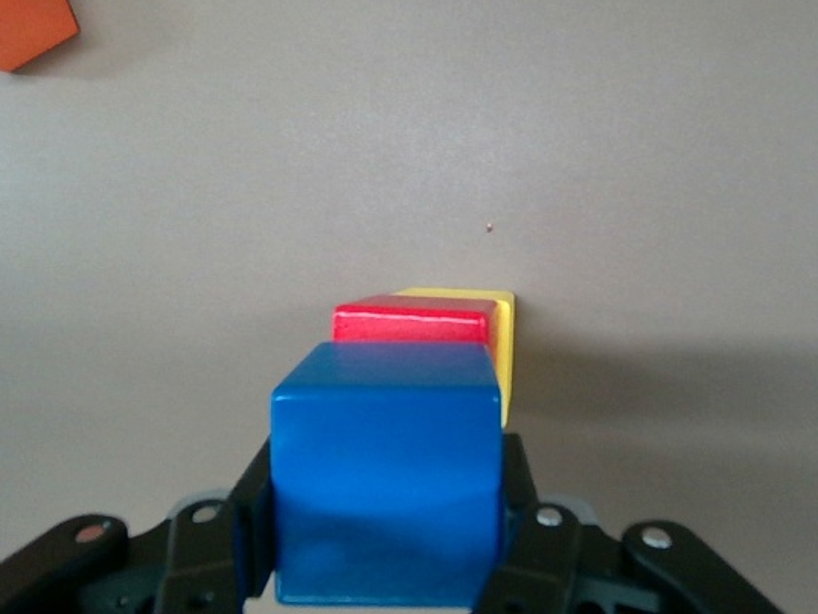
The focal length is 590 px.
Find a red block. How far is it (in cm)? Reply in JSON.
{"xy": [389, 317], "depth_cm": 17.8}
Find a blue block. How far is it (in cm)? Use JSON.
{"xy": [384, 427], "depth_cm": 12.7}
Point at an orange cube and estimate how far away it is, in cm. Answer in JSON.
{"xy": [9, 12], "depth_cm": 28.9}
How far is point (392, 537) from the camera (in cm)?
12.7
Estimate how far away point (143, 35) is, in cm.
31.2
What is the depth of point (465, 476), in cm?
12.6
